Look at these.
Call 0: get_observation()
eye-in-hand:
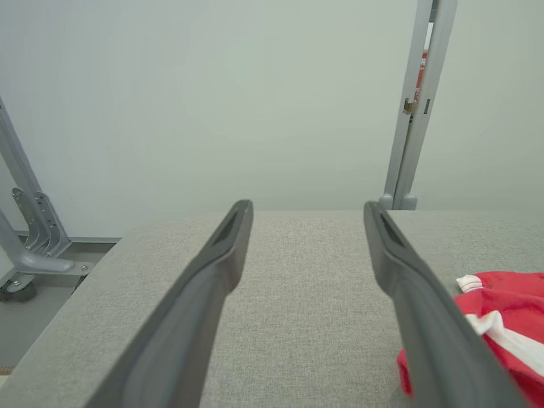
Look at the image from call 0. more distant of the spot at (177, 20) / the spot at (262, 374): The spot at (177, 20).
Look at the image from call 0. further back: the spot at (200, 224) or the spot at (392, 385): The spot at (200, 224).
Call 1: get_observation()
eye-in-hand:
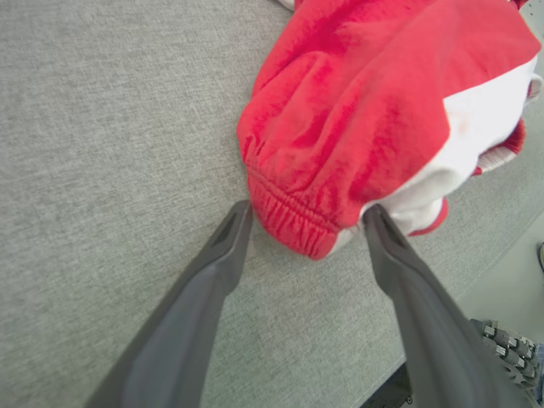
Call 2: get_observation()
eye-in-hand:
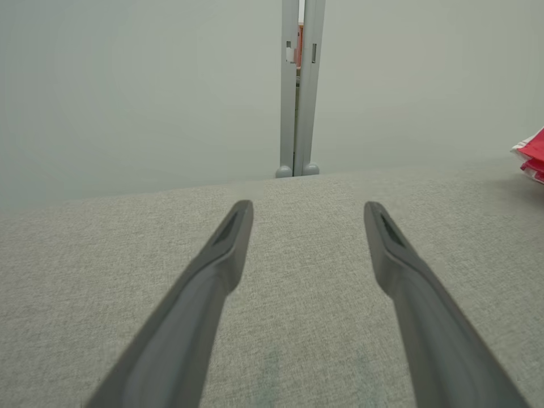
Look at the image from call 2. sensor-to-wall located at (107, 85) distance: 503 mm.
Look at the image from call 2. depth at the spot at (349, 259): 214 mm.
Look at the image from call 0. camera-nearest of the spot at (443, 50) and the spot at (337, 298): The spot at (337, 298).
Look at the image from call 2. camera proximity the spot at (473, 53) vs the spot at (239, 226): The spot at (239, 226).
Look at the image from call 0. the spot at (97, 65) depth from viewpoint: 640 mm.
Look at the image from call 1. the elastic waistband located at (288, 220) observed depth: 103 mm.
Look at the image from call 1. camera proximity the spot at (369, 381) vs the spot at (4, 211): The spot at (4, 211).
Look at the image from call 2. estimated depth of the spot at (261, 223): 259 mm.
